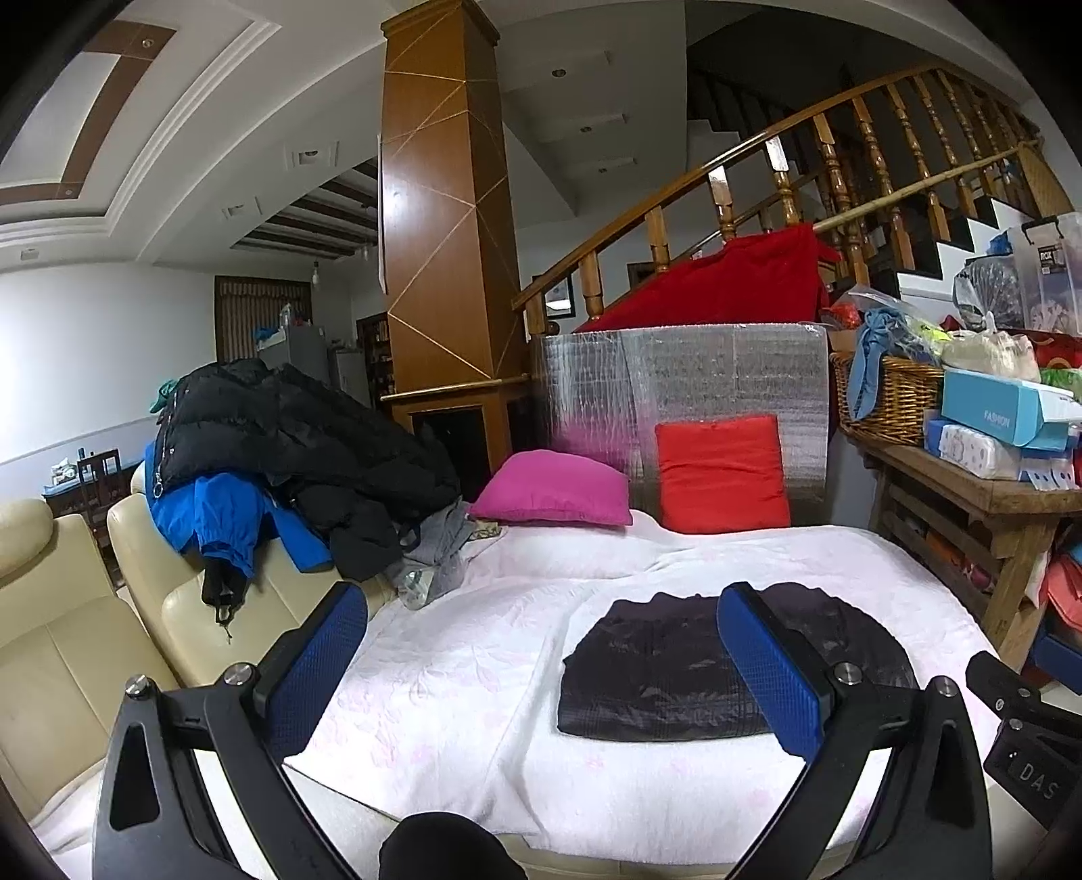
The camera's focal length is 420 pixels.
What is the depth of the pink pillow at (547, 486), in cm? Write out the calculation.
Real size ≈ 34.7 cm
Edge pixels: (488, 484), (628, 489)
Apparent size = √((628 - 488)² + (489 - 484)²) = 140 px
Depth = focal length · real size / apparent size = 420 · 34.7 / 140 = 104.1 cm
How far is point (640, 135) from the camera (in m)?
2.540
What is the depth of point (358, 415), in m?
0.862
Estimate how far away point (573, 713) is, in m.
0.460
